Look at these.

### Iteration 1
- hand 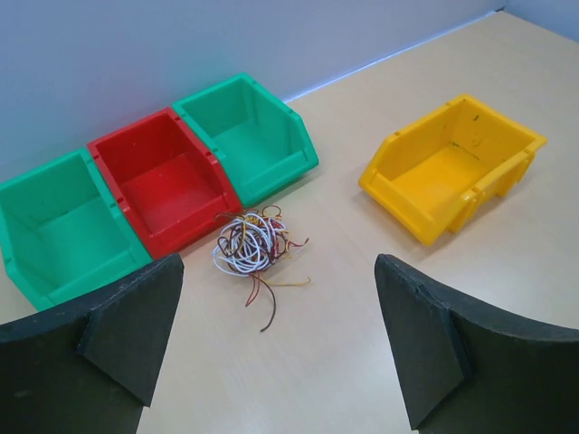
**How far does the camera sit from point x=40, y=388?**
6.7 cm

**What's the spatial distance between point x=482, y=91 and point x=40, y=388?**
66.6 cm

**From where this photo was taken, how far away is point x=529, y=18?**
70.8 cm


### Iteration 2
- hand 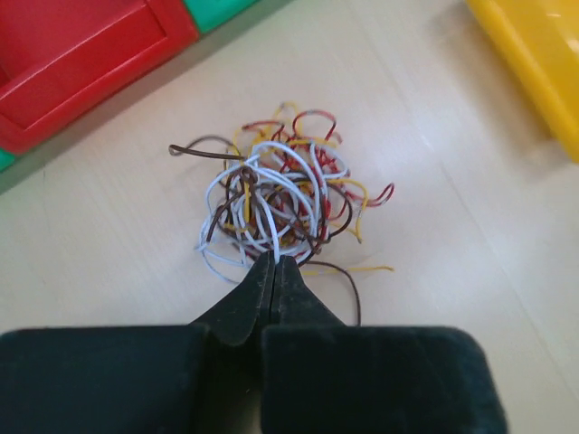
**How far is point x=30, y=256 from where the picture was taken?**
21.1 cm


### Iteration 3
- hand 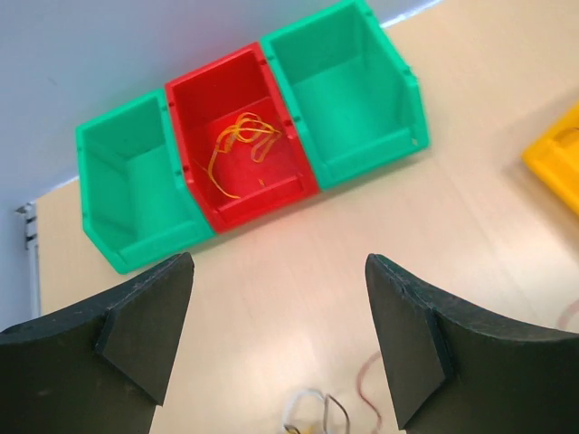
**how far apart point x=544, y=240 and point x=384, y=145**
17.3 cm

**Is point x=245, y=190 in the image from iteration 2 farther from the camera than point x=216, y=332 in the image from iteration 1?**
no

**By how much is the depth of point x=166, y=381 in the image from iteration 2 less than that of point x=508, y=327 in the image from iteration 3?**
4.0 cm


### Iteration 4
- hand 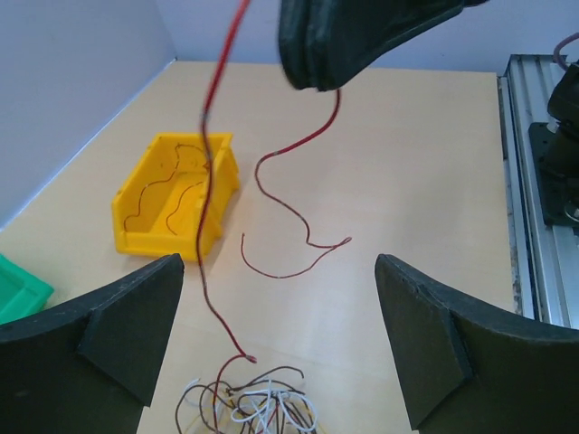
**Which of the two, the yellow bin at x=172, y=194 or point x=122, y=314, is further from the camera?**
the yellow bin at x=172, y=194

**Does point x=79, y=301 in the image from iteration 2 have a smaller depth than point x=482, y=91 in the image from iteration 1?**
yes

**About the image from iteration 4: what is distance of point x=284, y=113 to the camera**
64.4 cm

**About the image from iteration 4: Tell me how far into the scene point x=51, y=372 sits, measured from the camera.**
7.0 cm

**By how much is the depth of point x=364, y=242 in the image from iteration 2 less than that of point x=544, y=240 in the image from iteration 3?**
11.3 cm

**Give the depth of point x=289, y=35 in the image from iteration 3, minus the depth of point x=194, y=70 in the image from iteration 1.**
-8.8 cm

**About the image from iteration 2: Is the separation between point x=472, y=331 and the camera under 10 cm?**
no

